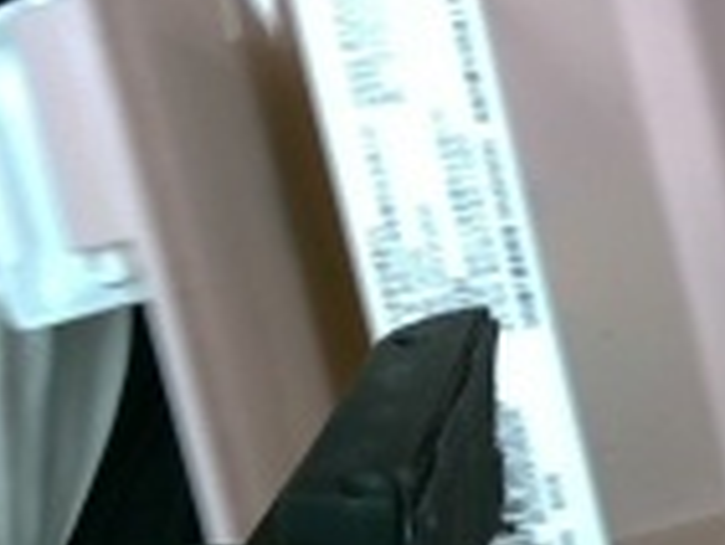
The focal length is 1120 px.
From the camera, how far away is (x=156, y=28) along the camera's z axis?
175 millimetres

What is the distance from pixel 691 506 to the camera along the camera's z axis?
264 millimetres

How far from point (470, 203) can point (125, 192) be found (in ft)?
0.17

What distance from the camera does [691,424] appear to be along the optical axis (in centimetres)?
26.4

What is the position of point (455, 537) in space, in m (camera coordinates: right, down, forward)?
(0.007, 0.020, 0.085)

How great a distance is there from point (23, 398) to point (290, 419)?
0.18 m

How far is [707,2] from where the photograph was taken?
264 mm

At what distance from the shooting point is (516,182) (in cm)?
17.9

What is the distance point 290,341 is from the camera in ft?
0.66

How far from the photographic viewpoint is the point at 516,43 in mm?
273

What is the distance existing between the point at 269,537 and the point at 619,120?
21.0 cm

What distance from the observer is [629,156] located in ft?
0.88

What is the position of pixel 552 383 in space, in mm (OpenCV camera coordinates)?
(31, 18, 178)

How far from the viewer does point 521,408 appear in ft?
0.59

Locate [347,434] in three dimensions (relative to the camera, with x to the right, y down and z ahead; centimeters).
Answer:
(-0.1, 1.2, 8.4)

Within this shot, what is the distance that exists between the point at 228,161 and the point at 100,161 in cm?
3.9
